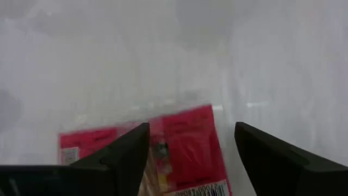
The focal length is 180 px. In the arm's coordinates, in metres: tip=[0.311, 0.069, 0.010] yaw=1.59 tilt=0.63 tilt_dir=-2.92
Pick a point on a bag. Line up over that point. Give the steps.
Bag: at (185, 142)
Going straight down, the gripper lands at: (192, 129)
Offset right in the picture ≈ -0.005 m
Offset up in the picture ≈ -0.008 m
Picture right, in the arm's axes = (cos(yaw), sin(yaw)) = (cos(1.59), sin(1.59)) = (-0.019, 1.000)
Picture up, in the arm's axes = (-sin(yaw), cos(yaw)) = (-1.000, -0.019)
Move = offset right × picture right + offset up × picture up = -0.005 × (-0.019, 1.000) + (-0.008) × (-1.000, -0.019) = (0.008, -0.005) m
Goal = tip + move = (0.311, 0.069) + (0.008, -0.005) = (0.319, 0.064) m
Distance to move = √(0.008² + (-0.005)²) = 0.009 m
Lined up to begin with (within 0.02 m)? 0.009 < 0.02, so yes
